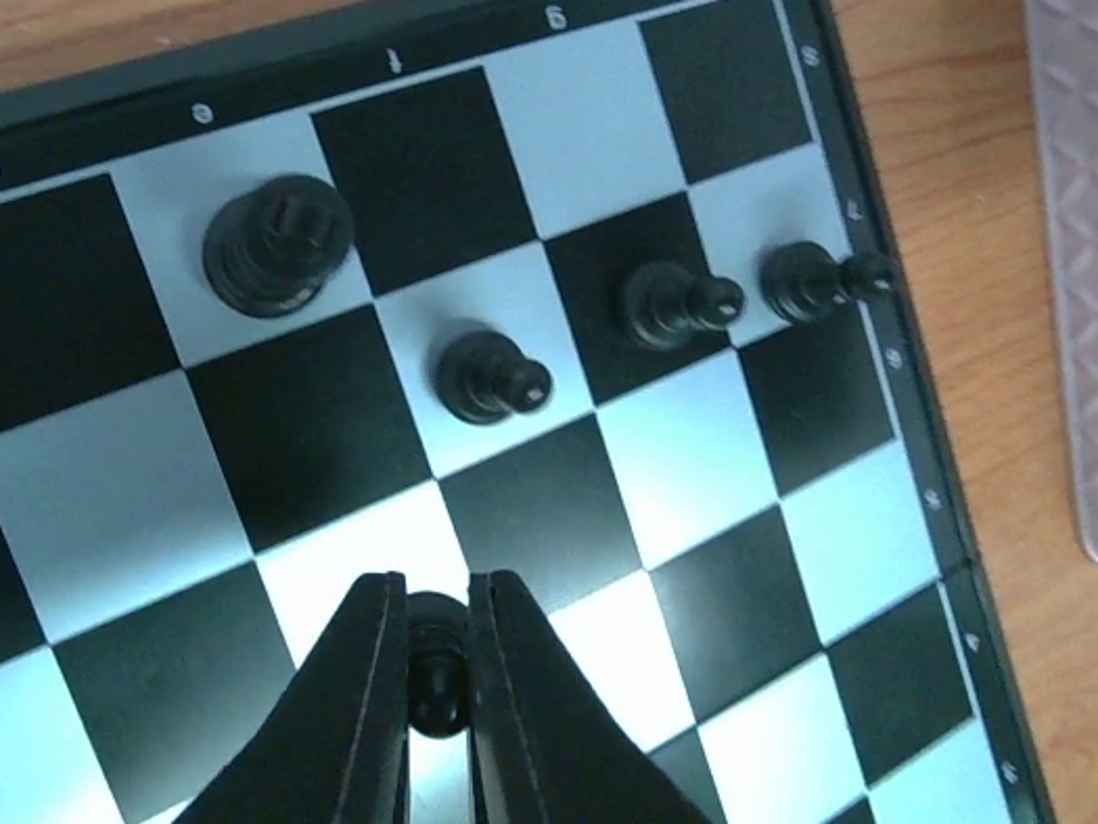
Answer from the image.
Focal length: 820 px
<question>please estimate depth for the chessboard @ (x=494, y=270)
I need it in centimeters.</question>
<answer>14.0</answer>
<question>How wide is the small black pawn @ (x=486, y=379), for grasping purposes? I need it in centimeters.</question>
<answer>1.5</answer>
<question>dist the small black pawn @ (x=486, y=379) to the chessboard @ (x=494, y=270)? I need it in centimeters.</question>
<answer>2.1</answer>
